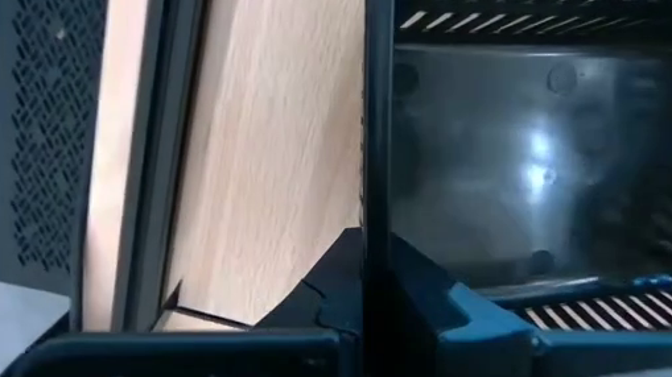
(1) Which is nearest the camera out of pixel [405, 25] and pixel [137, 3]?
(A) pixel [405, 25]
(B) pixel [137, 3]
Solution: (A)
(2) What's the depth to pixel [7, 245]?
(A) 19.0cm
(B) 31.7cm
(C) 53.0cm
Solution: (C)
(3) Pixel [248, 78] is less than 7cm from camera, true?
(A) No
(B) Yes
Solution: (A)
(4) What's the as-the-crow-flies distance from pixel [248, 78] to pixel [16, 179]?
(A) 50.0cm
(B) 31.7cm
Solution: (A)
